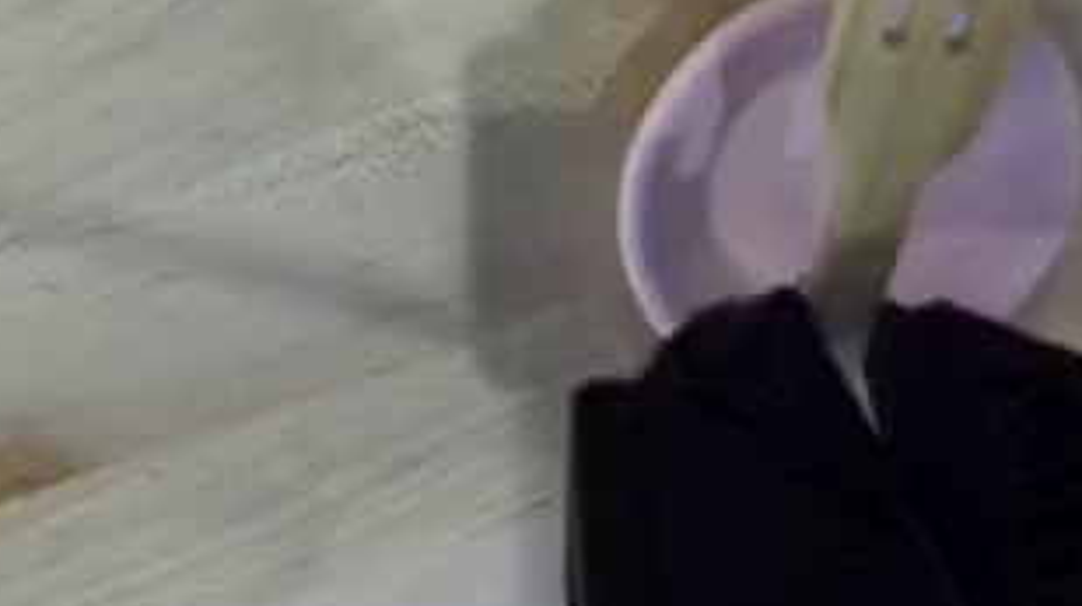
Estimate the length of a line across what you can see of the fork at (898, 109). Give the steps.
Physical size ≈ 2.4 cm
Edge pixels: (825, 74), (967, 142)
Size in pixels = √((967 − 825)² + (142 − 74)²) = 157 px
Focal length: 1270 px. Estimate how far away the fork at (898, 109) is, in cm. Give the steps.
Distance from the camera = focal length × physical size ÷ size in pixels = 1270 × 2.4 ÷ 157 = 19.4 cm
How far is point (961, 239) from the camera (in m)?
0.224
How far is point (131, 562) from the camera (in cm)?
24.7
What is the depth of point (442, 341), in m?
0.231
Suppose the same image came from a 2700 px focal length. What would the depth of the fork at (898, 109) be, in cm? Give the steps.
Distance from the camera = focal length × physical size ÷ size in pixels = 2700 × 2.4 ÷ 157 = 41.3 cm
